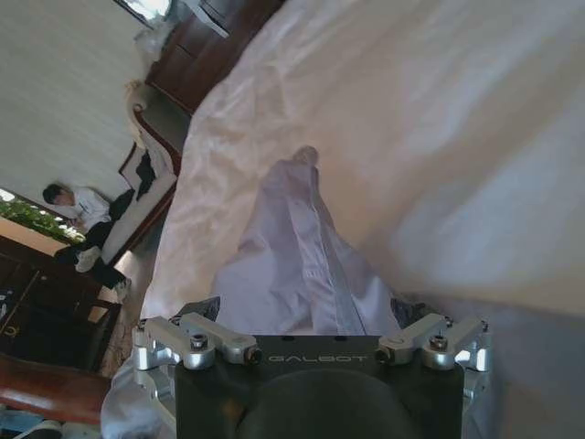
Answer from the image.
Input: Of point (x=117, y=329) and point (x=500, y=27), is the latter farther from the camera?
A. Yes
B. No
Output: B
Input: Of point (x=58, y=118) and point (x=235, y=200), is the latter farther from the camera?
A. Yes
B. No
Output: B
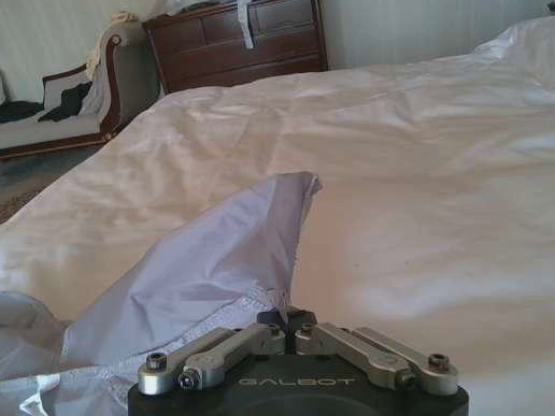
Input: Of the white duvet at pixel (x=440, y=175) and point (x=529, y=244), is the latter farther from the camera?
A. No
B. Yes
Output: A
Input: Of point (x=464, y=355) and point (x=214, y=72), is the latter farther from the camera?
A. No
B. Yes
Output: B
